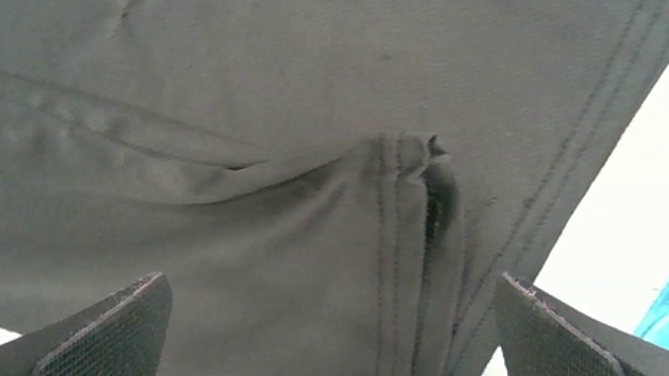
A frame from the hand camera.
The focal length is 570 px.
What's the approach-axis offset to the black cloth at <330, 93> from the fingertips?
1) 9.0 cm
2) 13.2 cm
1
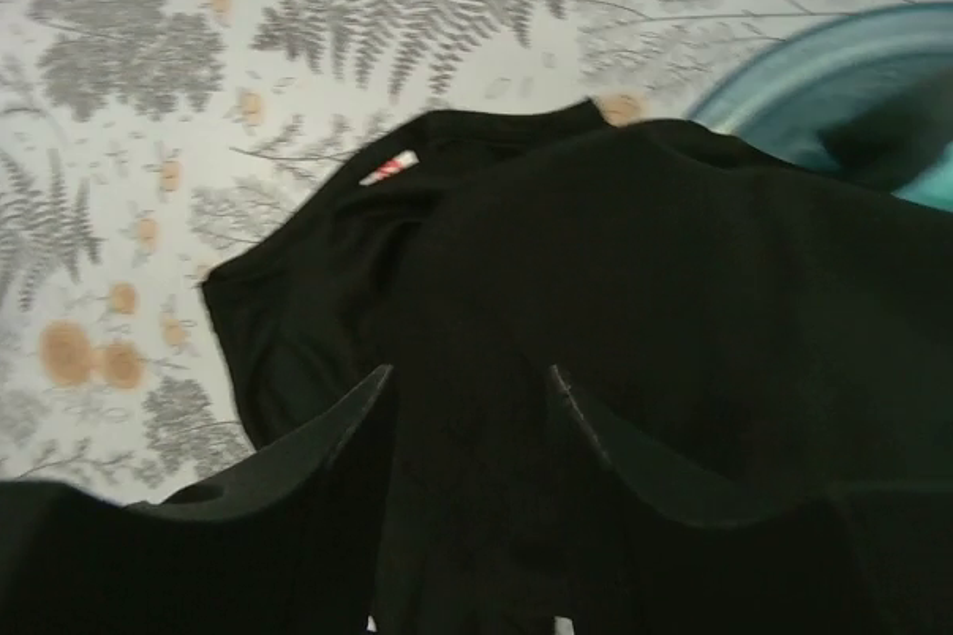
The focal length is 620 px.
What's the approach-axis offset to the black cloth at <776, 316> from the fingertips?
1.2 cm
